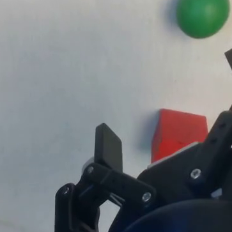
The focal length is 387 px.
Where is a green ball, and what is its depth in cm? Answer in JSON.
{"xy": [203, 12], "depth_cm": 30.3}
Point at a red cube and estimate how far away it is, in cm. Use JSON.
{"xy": [178, 133], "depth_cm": 38.6}
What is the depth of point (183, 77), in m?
0.386
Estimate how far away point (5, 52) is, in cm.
38.3
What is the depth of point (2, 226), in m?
0.571
